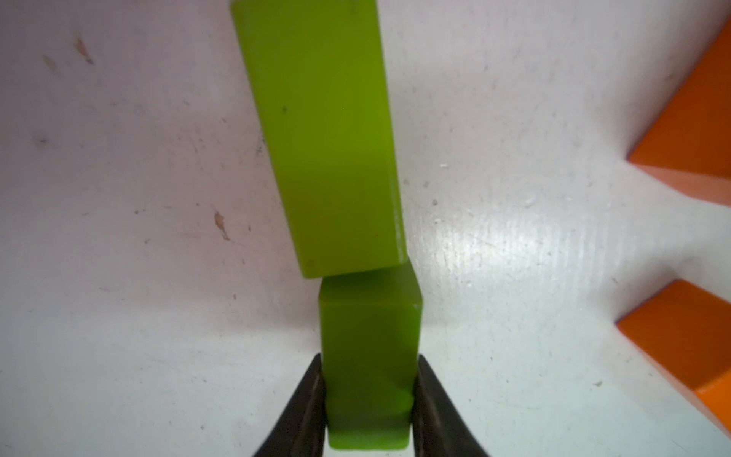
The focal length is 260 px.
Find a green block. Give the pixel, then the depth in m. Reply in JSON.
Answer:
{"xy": [369, 317], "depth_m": 0.071}

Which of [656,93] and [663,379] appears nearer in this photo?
[656,93]

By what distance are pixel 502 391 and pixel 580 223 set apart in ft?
0.268

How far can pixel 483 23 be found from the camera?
0.074m

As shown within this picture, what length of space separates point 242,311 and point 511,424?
142 mm

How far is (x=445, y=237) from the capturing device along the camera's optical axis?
0.319ft

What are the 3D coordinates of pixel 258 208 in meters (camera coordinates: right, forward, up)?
(-0.040, 0.095, 0.006)

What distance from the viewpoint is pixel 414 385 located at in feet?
0.266

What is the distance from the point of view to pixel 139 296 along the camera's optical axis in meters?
0.109

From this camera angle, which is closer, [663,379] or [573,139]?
[573,139]

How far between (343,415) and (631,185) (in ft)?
0.402

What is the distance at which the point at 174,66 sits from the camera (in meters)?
0.080

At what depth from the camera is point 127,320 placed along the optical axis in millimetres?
113

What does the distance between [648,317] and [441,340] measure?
80 millimetres

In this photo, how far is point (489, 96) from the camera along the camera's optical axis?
8.0 cm

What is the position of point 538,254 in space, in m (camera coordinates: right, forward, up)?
(0.066, 0.098, -0.011)

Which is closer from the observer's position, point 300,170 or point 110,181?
point 300,170

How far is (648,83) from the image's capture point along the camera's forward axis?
0.078 m
